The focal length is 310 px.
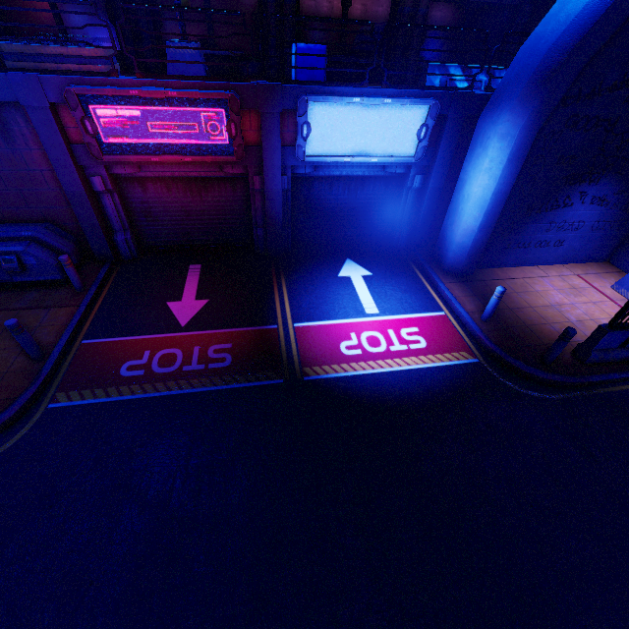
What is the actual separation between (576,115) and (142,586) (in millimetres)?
12832

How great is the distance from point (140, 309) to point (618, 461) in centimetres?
1122

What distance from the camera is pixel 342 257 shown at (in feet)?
36.2

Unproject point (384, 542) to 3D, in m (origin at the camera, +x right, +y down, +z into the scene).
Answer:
(1.08, 3.50, 4.84)

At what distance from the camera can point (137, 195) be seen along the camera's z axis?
961 cm

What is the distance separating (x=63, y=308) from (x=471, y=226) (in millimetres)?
11370

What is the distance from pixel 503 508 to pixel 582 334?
18.7ft

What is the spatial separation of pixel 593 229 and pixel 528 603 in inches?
429

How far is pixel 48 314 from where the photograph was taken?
26.1ft

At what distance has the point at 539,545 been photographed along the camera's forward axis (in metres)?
4.90

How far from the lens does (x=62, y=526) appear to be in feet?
15.7

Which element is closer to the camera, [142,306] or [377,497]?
[377,497]

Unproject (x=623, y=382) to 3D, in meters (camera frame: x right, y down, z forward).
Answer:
(7.31, 1.61, 7.43)

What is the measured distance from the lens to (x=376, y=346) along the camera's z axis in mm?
7930

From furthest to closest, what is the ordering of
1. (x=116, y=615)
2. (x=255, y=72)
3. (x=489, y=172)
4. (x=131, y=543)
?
(x=255, y=72) > (x=489, y=172) > (x=131, y=543) > (x=116, y=615)

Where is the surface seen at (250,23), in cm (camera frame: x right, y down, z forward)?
(-237, -1073, 1158)

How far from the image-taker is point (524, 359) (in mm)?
7582

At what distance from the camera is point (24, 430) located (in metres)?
5.86

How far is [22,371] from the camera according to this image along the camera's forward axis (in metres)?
6.61

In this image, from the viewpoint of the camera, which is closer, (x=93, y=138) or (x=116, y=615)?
(x=116, y=615)

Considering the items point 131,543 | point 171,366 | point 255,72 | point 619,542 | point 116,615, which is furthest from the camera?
point 255,72

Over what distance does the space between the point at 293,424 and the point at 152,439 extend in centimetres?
262

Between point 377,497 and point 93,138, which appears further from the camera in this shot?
point 93,138
